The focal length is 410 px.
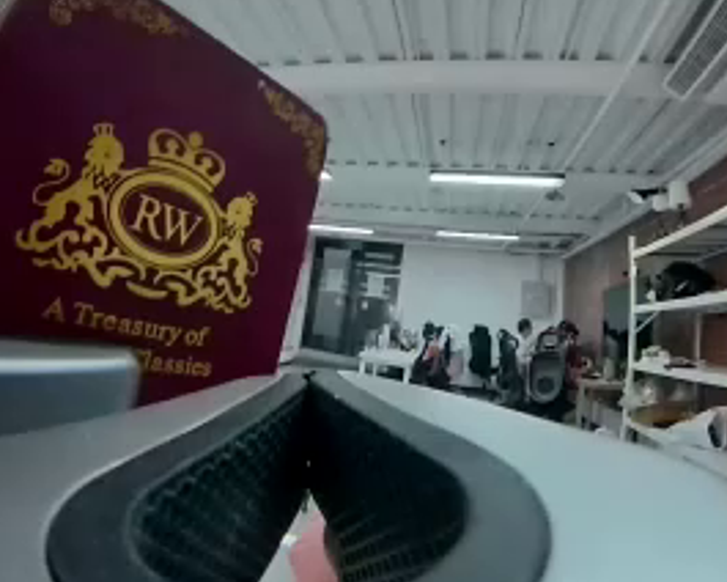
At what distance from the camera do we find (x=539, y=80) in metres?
2.25

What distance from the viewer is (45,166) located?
10.2cm

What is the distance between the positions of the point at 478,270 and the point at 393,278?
119.5 centimetres

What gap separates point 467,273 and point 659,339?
2.98 metres

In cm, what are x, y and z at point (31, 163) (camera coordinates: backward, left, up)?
(-9.9, 10.2, 3.4)

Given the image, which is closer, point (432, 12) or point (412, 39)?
point (432, 12)

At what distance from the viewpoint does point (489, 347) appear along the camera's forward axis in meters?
6.01

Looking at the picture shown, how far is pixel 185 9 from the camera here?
202.5cm

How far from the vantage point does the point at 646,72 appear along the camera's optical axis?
6.955ft

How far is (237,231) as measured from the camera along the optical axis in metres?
0.17

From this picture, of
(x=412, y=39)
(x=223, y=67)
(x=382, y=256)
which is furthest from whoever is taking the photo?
(x=382, y=256)

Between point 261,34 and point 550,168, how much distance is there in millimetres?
3221

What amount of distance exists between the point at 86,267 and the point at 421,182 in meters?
4.64

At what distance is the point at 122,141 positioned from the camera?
0.12 metres

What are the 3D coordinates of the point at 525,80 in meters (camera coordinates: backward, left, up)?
(-2.268, -1.038, 1.232)

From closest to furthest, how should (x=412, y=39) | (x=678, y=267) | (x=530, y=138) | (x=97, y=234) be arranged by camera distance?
(x=97, y=234) < (x=412, y=39) < (x=678, y=267) < (x=530, y=138)

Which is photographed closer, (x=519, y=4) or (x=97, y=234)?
(x=97, y=234)

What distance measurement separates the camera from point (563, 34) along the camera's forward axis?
2011 mm

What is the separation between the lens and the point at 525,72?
226.6cm

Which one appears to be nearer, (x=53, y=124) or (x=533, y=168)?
(x=53, y=124)

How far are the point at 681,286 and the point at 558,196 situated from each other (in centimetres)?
161.6

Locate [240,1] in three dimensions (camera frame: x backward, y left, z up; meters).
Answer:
(-1.947, 0.709, 1.674)
